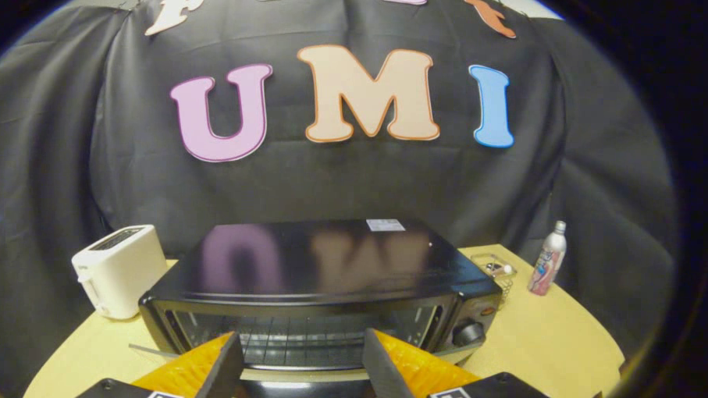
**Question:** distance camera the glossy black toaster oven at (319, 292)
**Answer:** 184 millimetres

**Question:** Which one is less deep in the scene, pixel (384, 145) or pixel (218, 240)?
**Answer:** pixel (218, 240)

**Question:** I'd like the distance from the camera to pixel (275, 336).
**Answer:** 284 millimetres

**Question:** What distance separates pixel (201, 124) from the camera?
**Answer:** 551 millimetres

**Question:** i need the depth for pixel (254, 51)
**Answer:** 533 millimetres

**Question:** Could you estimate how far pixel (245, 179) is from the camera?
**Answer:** 604 millimetres

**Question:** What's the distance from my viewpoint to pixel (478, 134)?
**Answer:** 670 millimetres

